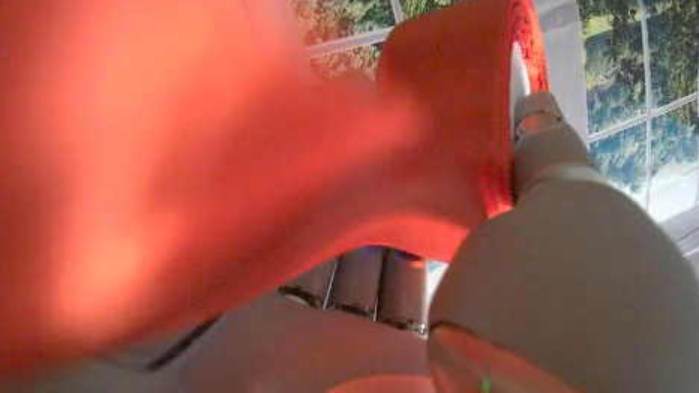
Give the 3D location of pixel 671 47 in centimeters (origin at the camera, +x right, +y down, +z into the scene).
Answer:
(52.2, -22.5, 48.9)

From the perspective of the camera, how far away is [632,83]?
0.48 meters

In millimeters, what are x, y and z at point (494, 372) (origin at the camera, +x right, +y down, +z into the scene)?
(21, 24, 44)

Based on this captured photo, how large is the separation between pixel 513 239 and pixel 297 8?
39.0cm

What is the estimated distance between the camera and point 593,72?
468 millimetres

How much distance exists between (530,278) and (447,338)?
0.052 ft

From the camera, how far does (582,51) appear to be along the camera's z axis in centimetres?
46.1

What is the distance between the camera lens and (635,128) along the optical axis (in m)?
0.50

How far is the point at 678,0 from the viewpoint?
18.93 inches

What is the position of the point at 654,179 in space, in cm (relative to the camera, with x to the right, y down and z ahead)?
(54.5, -3.1, 52.4)

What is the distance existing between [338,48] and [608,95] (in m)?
0.42

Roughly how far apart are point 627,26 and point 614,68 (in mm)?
58

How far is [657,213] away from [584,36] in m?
0.35

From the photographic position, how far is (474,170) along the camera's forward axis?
0.09 meters

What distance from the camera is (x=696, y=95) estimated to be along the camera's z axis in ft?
1.68

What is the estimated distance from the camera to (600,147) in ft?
1.61

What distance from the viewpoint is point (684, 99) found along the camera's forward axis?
1.667 feet
